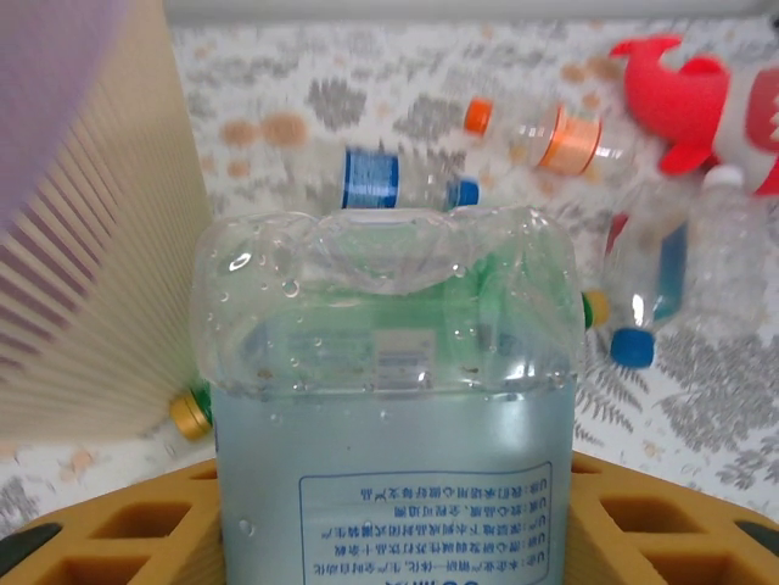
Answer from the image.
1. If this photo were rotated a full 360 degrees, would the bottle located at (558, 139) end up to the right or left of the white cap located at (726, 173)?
left
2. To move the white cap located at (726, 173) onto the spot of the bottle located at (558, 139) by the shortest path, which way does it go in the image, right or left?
left
